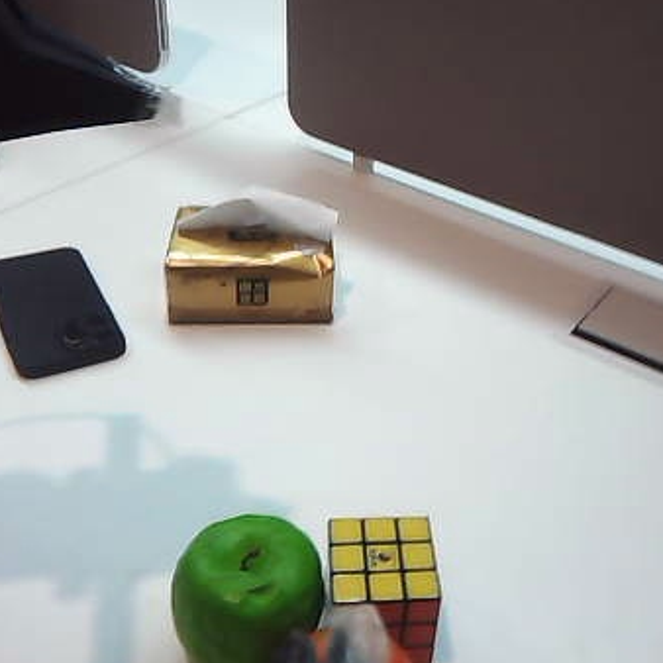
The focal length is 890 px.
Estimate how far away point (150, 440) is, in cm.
61.6
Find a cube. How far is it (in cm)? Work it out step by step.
Location: (381, 558)
Endpoints: (331, 594), (441, 591)
Span in pixels = √((441 − 331)² + (594 − 591)²) = 110 px
Actual span ≈ 5.7 cm
Depth = focal length × actual span ÷ span in pixels = 890 × 5.7 ÷ 110 = 46.1 cm
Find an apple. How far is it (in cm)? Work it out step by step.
Location: (246, 587)
Endpoints: (186, 650), (303, 534)
Span in pixels = √((303 − 186)² + (650 − 534)²) = 165 px
Actual span ≈ 8.1 cm
Depth = focal length × actual span ÷ span in pixels = 890 × 8.1 ÷ 165 = 43.7 cm
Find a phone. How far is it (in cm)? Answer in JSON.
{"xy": [57, 322], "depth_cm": 70.1}
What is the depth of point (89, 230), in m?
0.84
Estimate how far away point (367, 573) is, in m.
0.47
